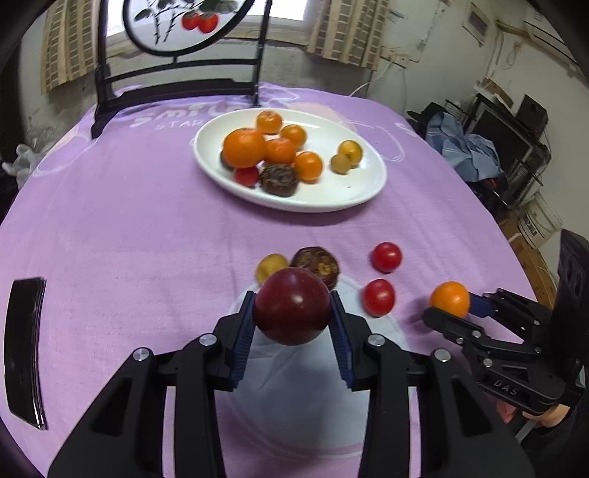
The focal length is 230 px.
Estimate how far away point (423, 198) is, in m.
0.308
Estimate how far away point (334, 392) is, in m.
0.137
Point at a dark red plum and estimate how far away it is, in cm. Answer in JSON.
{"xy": [293, 307], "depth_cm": 9.4}
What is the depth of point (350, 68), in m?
0.858
